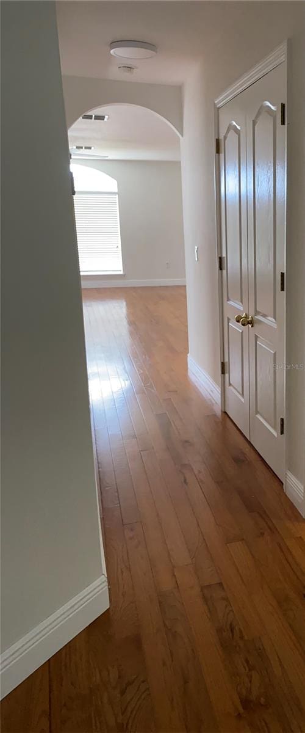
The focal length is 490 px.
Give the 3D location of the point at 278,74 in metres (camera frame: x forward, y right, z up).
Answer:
(2.21, 0.57, 1.32)

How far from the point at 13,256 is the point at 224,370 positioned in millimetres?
2353

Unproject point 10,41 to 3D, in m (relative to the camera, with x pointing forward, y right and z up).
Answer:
(1.29, -0.38, 0.86)

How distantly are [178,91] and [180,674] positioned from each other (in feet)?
13.0

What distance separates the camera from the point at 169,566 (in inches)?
81.4

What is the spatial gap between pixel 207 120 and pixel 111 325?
13.0 ft

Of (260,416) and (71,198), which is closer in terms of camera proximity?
(71,198)

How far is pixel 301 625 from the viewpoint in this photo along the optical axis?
1737 mm

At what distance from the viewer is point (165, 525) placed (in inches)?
92.0

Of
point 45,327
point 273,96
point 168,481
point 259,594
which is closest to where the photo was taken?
point 45,327

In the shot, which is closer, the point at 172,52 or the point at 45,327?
the point at 45,327

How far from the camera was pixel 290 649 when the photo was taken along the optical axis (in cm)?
164

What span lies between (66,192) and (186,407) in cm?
254

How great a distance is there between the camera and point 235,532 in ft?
7.43

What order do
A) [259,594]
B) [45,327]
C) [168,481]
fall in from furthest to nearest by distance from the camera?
[168,481]
[259,594]
[45,327]

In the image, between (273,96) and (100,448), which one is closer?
(273,96)

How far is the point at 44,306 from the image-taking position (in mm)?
1466

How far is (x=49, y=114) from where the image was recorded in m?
1.39

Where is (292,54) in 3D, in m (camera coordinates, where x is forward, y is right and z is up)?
(2.07, 0.60, 1.33)

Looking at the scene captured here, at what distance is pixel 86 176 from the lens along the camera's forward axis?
10164 mm

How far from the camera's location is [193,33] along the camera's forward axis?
2.82m

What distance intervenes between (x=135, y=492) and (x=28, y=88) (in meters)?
1.97

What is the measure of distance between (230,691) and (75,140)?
7.40m
